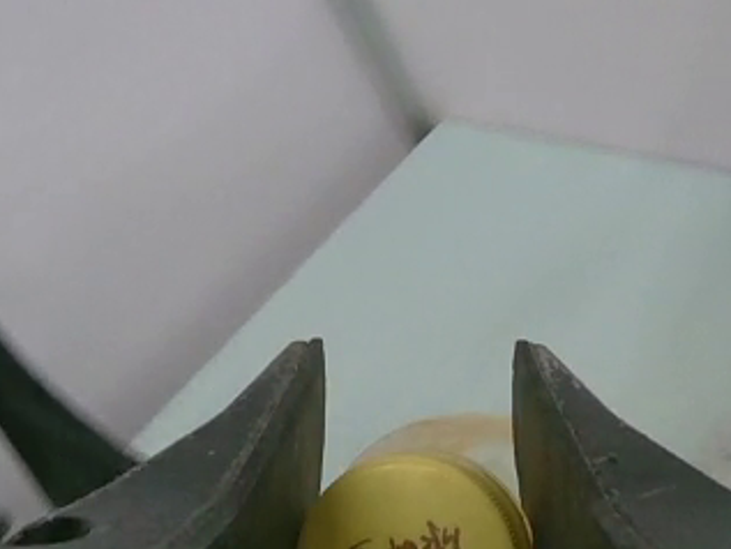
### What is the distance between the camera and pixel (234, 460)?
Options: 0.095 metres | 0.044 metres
0.095 metres

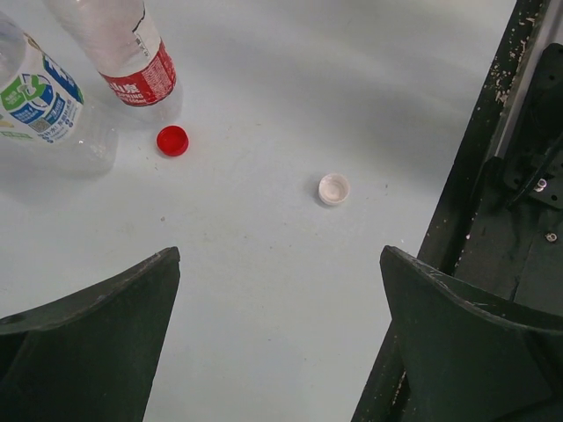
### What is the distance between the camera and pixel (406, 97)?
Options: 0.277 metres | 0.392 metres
0.392 metres

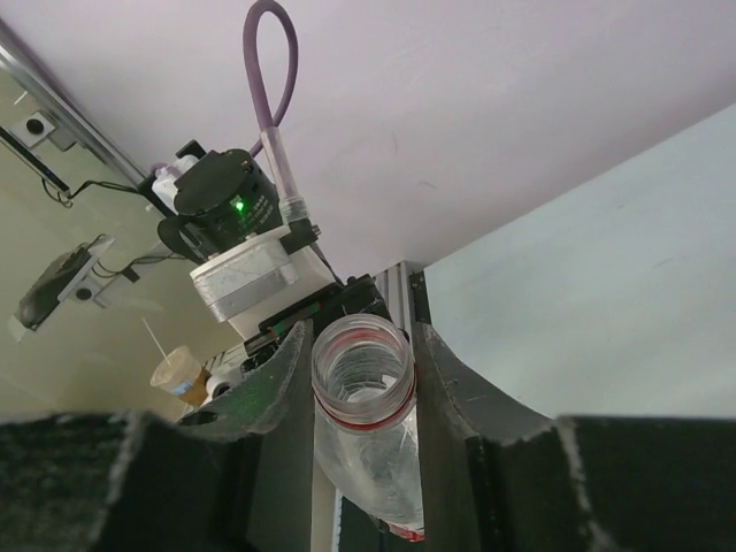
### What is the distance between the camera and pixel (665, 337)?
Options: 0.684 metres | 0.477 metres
0.477 metres

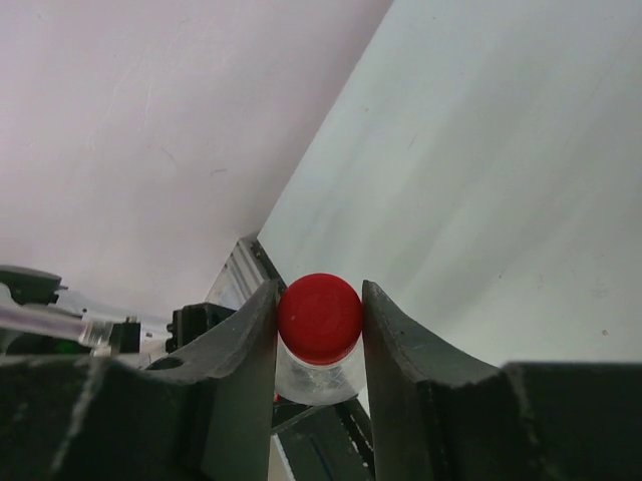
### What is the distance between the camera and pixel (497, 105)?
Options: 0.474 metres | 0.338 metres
0.474 metres

